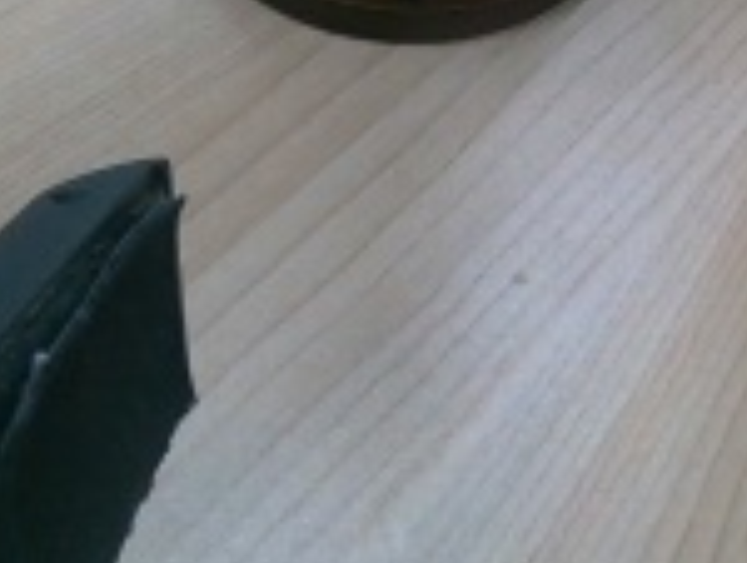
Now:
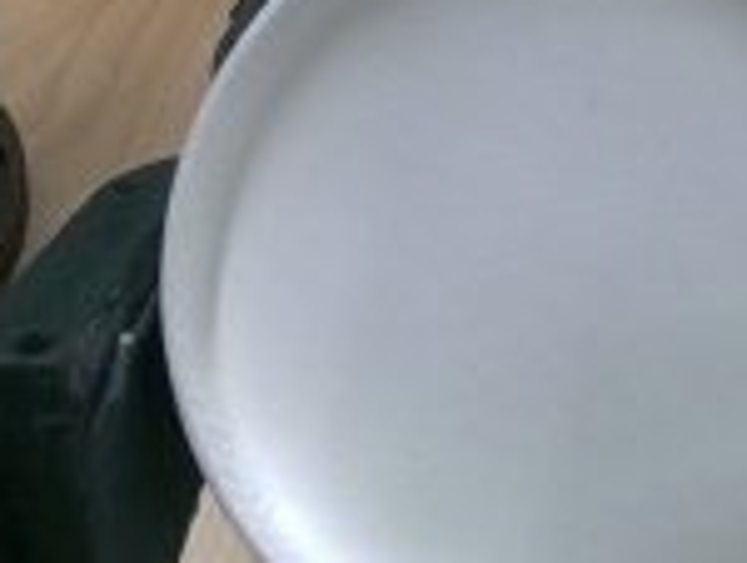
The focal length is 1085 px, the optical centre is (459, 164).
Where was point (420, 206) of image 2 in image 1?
out of view
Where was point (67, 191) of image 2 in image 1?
out of view
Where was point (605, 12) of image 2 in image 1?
out of view
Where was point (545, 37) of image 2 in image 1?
out of view
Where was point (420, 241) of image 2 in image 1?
out of view
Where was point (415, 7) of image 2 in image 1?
out of view
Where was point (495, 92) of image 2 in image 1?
out of view
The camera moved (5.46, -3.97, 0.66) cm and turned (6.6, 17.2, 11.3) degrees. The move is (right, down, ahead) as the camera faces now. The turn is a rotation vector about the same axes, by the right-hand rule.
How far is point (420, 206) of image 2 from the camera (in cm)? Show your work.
Match in image 1: out of view, so can't triangulate
Depth ≈ 7.7 cm
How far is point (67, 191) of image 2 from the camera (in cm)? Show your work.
Match in image 1: out of view, so can't triangulate
Depth ≈ 27.2 cm
